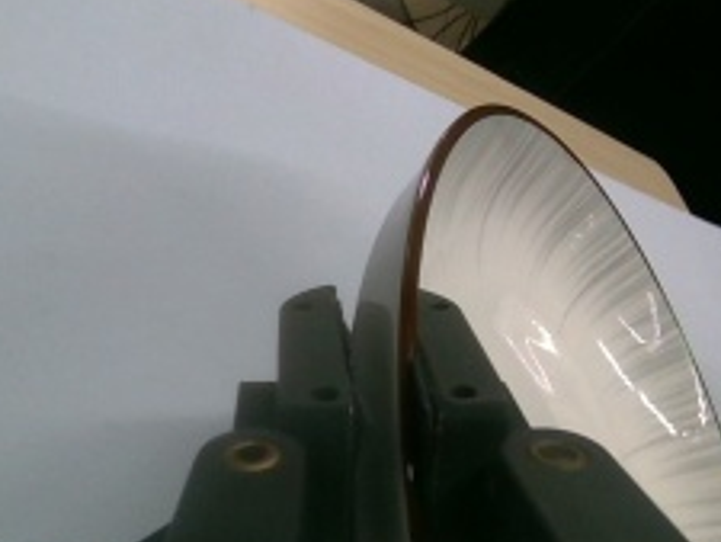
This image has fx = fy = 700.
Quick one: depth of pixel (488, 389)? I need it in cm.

8.0 cm.

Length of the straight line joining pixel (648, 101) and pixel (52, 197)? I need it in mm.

1390 mm.

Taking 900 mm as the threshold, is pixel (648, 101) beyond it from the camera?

Yes.

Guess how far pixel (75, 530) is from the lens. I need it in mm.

160 mm.

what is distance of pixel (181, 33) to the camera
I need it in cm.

29.4 cm.

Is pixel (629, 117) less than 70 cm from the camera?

No.

